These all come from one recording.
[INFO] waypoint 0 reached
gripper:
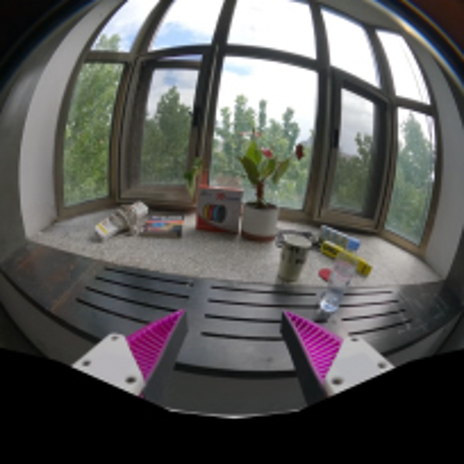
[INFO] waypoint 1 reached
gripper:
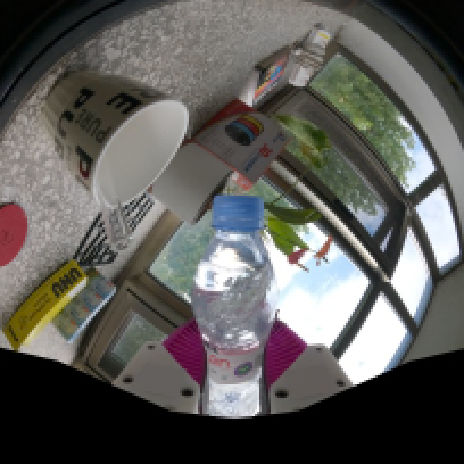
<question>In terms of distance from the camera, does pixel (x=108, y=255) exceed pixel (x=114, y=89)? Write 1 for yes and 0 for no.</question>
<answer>1</answer>
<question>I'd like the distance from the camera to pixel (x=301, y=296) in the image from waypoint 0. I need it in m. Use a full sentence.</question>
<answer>The range from the camera to pixel (x=301, y=296) in the image from waypoint 0 is 0.543 m.</answer>
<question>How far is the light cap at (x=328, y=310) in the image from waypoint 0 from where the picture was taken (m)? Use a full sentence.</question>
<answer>The light cap at (x=328, y=310) in the image from waypoint 0 is at a depth of 0.478 m.</answer>
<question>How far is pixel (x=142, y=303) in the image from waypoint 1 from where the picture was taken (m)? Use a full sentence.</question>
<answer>The depth of pixel (x=142, y=303) in the image from waypoint 1 is 0.654 m.</answer>
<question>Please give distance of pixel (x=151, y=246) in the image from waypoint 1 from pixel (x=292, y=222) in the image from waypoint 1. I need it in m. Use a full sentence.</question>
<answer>Taking depth into account, pixel (x=151, y=246) in the image from waypoint 1 and pixel (x=292, y=222) in the image from waypoint 1 are 0.558 m apart.</answer>
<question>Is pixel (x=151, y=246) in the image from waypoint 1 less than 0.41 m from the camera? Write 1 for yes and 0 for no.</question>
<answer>0</answer>
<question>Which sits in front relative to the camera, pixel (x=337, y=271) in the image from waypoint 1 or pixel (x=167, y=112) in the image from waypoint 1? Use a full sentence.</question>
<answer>Comparing pixel (x=337, y=271) in the image from waypoint 1 with pixel (x=167, y=112) in the image from waypoint 1, the nearer to the camera is pixel (x=167, y=112) in the image from waypoint 1.</answer>
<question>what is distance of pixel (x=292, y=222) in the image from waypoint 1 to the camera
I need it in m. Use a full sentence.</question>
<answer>From where the picture was taken, pixel (x=292, y=222) in the image from waypoint 1 is about 0.438 m away.</answer>
